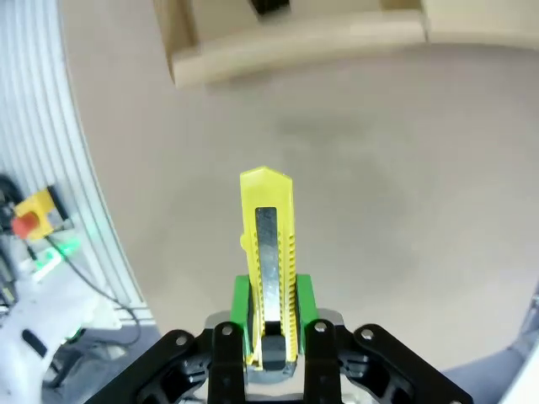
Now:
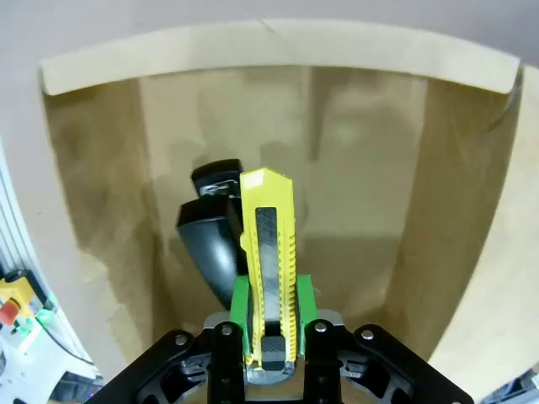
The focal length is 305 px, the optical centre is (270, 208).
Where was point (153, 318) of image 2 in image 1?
[178, 18]
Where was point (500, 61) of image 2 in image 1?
out of view
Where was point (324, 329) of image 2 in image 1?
on the gripper
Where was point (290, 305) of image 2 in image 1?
moved
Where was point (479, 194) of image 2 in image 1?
out of view
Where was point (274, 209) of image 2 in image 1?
moved
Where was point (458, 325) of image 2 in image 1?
out of view
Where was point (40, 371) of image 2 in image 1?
[54, 300]
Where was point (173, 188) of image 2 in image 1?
out of view
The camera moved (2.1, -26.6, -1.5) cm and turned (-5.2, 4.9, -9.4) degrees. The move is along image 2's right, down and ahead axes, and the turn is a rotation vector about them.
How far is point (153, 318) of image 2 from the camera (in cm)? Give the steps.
Match in image 1: (178, 18)
Lens distortion: too large to triangulate
Depth ≈ 20.3 cm
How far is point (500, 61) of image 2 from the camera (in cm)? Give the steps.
Match in image 1: out of view, so can't triangulate
Depth ≈ 7.9 cm
